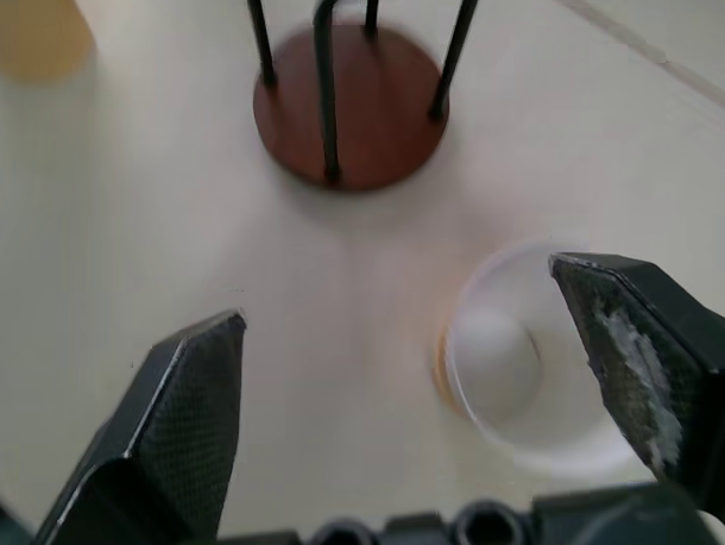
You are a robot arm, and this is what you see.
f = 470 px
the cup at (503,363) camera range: 22.8 cm
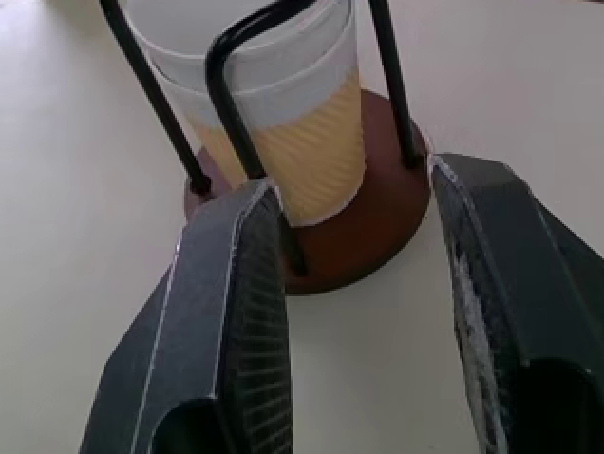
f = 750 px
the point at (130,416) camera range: 6.6 cm
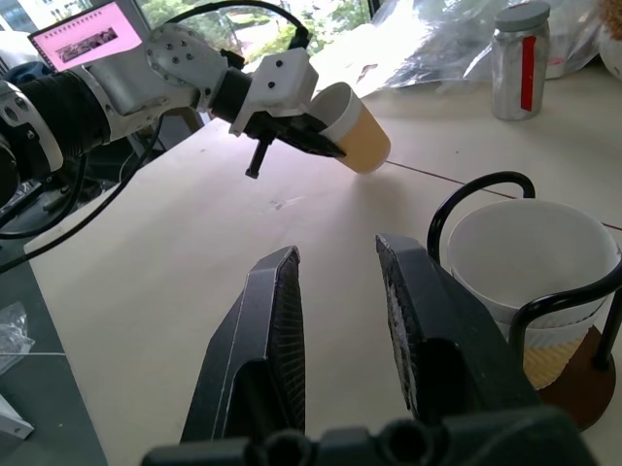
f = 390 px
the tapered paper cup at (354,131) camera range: 39.3 cm
